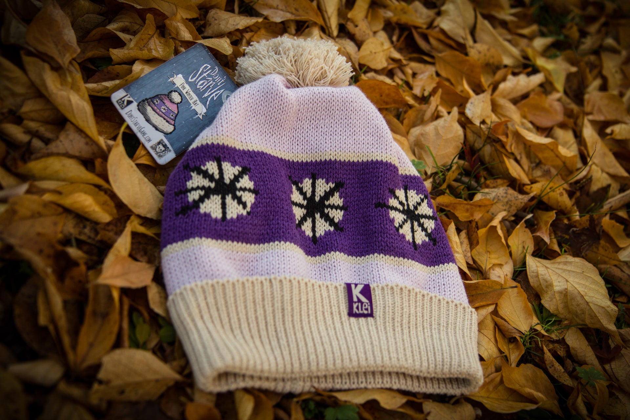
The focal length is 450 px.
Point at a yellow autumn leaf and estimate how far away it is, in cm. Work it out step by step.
Position in the image: (65, 93)
Opposite edges: (23, 54), (105, 148)
Apparent span = sqrt((105 - 23)^2 + (148 - 54)^2) = 125 px
Physical span ≈ 9.1 cm
Distance = focal length * physical span / apparent span = 450 * 9.1 / 125 = 32.8 cm
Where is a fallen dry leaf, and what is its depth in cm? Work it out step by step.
Position in the image: (132, 183)
Opposite edges: (111, 148), (155, 218)
Apparent span = sqrt((155 - 111)^2 + (218 - 148)^2) = 83 px
Physical span ≈ 6.1 cm
Distance = focal length * physical span / apparent span = 450 * 6.1 / 83 = 33.1 cm
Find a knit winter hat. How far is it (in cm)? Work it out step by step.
Position in the image: (310, 245)
Opposite edges: (240, 63), (378, 386)
Apparent span = sqrt((378 - 240)^2 + (386 - 63)^2) = 351 px
Physical span ≈ 26.6 cm
Distance = focal length * physical span / apparent span = 450 * 26.6 / 351 = 34.1 cm
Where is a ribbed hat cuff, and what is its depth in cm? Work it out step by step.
Position in the image: (324, 337)
Opposite edges: (176, 326), (475, 349)
Apparent span = sqrt((475 - 176)^2 + (349 - 326)^2) = 300 px
Physical span ≈ 21.5 cm
Distance = focal length * physical span / apparent span = 450 * 21.5 / 300 = 32.2 cm
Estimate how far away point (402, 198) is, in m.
0.371
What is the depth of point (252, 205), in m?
0.338
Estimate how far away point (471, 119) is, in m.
0.465
